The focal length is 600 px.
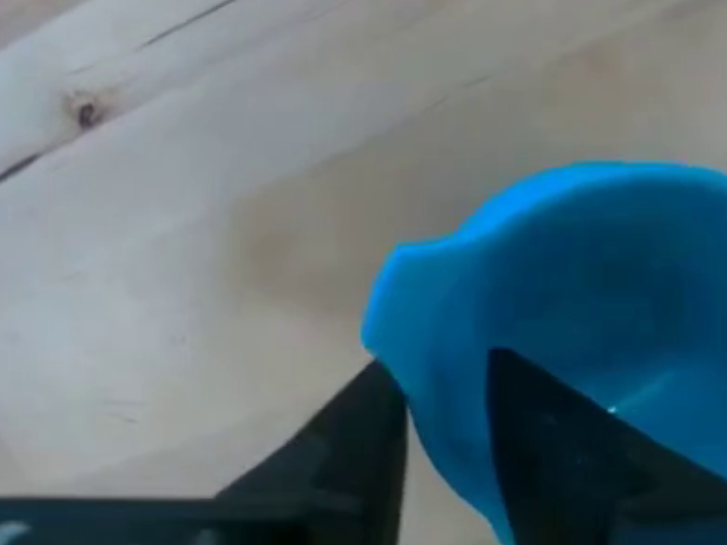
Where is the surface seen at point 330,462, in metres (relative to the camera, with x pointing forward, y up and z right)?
(0.065, -0.020, -0.004)

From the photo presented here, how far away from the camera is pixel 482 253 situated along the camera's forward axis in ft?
0.26

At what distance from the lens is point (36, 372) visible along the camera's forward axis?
14.0cm

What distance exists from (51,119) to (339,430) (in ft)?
0.29

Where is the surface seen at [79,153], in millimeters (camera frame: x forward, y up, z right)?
(121, 23, -56)

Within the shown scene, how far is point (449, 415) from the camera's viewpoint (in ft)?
0.30

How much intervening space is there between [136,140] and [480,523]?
0.355ft

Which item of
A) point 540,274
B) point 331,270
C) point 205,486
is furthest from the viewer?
point 205,486

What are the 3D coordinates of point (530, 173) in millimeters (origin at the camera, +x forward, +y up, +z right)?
(107, 18, 30)

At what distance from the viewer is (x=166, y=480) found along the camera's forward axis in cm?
14.4

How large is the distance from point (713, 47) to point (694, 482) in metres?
0.07

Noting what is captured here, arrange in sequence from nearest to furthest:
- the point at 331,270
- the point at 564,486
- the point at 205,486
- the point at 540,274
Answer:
the point at 564,486, the point at 540,274, the point at 331,270, the point at 205,486

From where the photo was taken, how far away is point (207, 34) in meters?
0.11

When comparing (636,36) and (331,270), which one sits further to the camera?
(331,270)

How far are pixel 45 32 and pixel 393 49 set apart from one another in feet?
0.21

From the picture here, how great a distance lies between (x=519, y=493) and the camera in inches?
3.33

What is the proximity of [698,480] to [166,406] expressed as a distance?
11.0 cm

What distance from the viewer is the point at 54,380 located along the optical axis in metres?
0.14

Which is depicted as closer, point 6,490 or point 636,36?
point 636,36

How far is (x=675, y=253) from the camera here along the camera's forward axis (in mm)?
88

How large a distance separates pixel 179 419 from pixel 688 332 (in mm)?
106

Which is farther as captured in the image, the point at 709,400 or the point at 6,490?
the point at 6,490

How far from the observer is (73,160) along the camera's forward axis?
12.2cm
